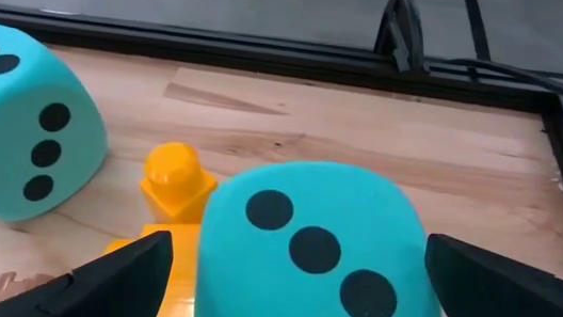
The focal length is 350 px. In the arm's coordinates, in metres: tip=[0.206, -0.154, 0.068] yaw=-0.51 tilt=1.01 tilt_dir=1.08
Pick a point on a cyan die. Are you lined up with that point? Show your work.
Cyan die: pixel (317, 272)
Where the gripper would land if lowered vertically: (301, 248)
Error right in the image ≈ 0.004 m
Error up in the image ≈ -0.008 m
Image right, in the arm's axes = (cos(yaw), sin(yaw)) = (cos(-0.51), sin(-0.51)) = (0.873, -0.488)
Image up, in the arm's axes = (-sin(yaw), cos(yaw)) = (0.488, 0.873)
Move = error right × image right + error up × image up = 0.004 × (0.873, -0.488) + (-0.008) × (0.488, 0.873) = (0.000, -0.009) m
Target = tip + move = (0.206, -0.154) + (0.000, -0.009) = (0.206, -0.163) m
Distance to move = √(0.000² + (-0.009)²) = 0.009 m
Lined up (within 0.02 m)? 0.009 < 0.02, so yes
